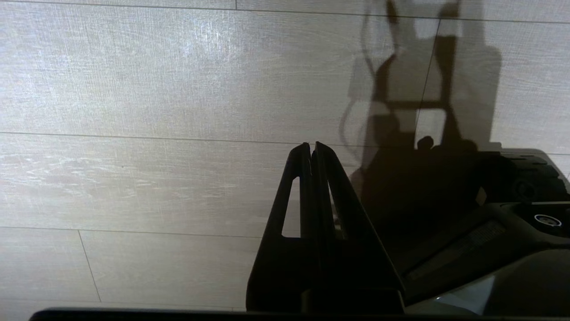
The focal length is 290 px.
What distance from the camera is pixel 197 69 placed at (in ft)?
1.433

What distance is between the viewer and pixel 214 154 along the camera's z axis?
493 millimetres

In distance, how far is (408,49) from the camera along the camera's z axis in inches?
16.48

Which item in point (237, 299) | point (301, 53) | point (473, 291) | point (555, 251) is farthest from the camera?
point (237, 299)

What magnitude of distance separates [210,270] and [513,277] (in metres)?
0.511

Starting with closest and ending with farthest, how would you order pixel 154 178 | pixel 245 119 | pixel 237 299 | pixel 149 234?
pixel 245 119 → pixel 154 178 → pixel 149 234 → pixel 237 299

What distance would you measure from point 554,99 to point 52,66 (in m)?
0.769

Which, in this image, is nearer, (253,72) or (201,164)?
(253,72)

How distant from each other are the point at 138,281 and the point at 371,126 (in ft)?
1.895

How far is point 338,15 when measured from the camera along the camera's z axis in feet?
1.323

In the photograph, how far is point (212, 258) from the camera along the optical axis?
23.16 inches

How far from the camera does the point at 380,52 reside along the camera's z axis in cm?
42.2

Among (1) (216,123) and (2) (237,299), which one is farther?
(2) (237,299)

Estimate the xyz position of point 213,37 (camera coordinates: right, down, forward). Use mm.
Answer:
(-103, -181, 418)

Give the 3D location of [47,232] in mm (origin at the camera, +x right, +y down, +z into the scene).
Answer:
(-476, 139, 579)

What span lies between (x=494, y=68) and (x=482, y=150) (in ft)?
0.427

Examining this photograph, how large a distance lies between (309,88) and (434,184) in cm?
27.7

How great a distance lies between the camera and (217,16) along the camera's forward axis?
40.7cm

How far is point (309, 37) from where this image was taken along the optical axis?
41.6 centimetres

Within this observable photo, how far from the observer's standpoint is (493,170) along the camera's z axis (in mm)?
461

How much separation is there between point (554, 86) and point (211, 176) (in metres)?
0.556

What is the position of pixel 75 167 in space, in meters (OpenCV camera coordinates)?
(-0.372, 0.008, 0.513)

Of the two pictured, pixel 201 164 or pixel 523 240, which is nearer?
pixel 523 240
